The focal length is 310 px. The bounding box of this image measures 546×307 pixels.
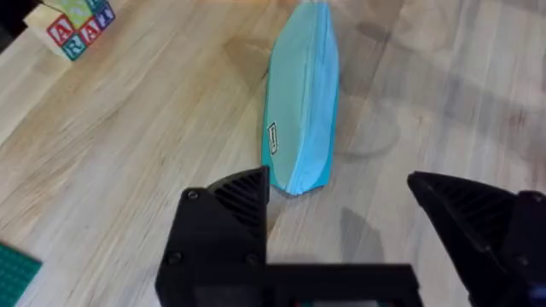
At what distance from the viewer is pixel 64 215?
325 mm

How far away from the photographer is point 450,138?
0.39 meters

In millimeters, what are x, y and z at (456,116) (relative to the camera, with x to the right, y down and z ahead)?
(245, -53, 408)

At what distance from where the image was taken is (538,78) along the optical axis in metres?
0.44

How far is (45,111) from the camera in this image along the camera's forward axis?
0.37 m

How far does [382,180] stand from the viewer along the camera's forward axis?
36.5 centimetres

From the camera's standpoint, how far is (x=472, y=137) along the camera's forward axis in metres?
0.40

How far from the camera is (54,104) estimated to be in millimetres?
375

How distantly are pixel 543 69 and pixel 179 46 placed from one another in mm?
519

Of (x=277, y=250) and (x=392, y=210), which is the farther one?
(x=392, y=210)

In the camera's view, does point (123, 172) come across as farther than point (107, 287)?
Yes

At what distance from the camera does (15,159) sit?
0.34m

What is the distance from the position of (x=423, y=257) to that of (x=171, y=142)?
308mm

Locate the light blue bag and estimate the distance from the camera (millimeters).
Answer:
(300, 98), 294 millimeters

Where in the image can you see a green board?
(13, 273)

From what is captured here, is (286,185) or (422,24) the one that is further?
(422,24)

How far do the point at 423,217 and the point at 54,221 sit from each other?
39.7 centimetres

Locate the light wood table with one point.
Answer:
[154,128]

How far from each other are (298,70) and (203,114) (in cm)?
13.7

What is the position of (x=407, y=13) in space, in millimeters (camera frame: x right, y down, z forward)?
(211, -221, 478)
